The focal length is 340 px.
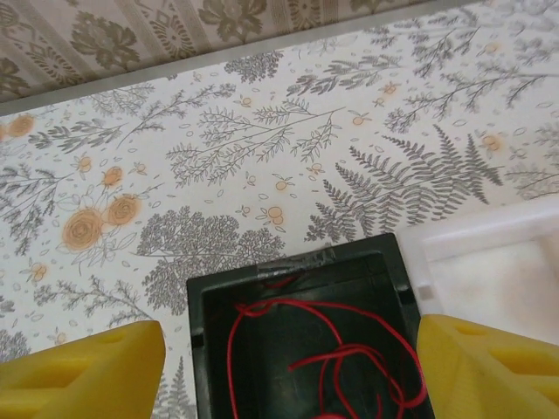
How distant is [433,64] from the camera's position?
0.305 meters

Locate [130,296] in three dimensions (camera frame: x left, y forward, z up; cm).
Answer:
(12.6, 28.0, -7.1)

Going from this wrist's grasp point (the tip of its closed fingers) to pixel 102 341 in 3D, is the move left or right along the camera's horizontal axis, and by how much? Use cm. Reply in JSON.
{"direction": "left", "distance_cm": 4.4}

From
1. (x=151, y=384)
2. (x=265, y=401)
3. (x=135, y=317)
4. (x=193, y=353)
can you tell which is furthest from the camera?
(x=135, y=317)

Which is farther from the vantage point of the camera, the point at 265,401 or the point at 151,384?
the point at 265,401

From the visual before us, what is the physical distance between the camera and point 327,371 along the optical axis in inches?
9.16

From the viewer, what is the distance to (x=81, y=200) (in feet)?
1.052

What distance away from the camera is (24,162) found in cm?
34.9

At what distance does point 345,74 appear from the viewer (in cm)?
31.7

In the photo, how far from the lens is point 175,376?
253mm

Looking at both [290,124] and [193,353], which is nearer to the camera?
[193,353]

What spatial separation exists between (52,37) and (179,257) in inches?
10.66

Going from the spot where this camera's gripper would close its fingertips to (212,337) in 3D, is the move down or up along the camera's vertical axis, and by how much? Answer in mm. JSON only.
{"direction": "down", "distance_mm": 36}

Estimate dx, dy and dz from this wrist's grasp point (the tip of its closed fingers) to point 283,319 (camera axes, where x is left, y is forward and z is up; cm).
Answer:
(0.1, 15.6, -4.6)

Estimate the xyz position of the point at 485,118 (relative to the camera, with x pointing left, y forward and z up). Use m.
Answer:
(-0.168, 0.279, 0.076)

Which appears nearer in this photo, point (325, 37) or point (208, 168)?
point (208, 168)

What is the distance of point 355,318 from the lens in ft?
0.792

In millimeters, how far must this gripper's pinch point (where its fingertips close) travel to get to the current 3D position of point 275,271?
94

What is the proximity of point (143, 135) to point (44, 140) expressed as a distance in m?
0.116

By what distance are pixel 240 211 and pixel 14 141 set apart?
27.3cm

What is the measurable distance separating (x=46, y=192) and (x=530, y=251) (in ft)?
1.378

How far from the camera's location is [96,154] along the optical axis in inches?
13.25

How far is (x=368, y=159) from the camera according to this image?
285 mm

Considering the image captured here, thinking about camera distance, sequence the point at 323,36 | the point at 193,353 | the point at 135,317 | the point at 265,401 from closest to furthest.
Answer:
the point at 193,353 < the point at 265,401 < the point at 135,317 < the point at 323,36

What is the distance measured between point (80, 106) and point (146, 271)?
207 millimetres

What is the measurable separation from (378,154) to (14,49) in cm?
38.7

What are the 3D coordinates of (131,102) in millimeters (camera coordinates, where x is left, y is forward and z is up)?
(157, 352, 112)
